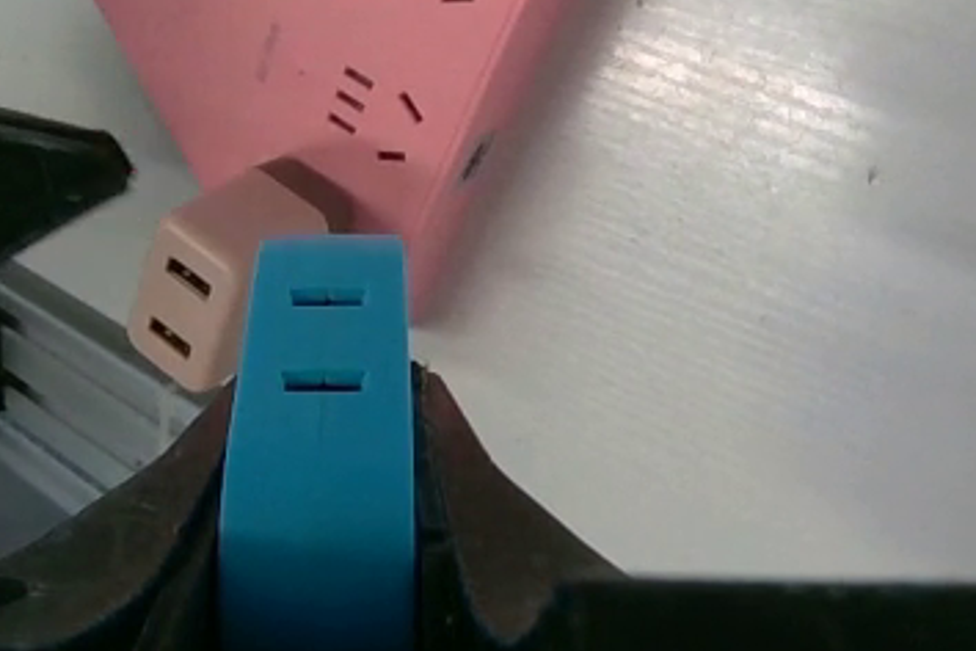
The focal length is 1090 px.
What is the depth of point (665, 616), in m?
0.03
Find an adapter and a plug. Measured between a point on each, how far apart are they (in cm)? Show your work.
Adapter: pixel (337, 6), depth ≈ 24.3 cm
Plug: pixel (188, 310), depth ≈ 23.8 cm
Gap in the image plane ≈ 7.5 cm
Depth gap = 24.3 - 23.8 = 0.5 cm
Distance = √(gap in the image plane² + depth gap²) = √(7.5² + 0.5²) = 7.5 cm
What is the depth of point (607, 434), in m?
0.27
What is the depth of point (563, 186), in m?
0.26
